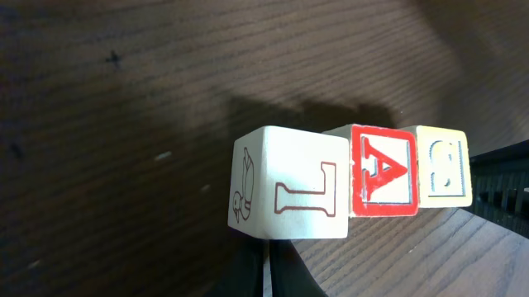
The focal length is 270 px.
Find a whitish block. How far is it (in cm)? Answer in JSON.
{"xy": [445, 186], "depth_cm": 10.1}
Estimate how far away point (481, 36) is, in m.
0.18
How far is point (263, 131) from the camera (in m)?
0.07
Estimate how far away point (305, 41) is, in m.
0.12
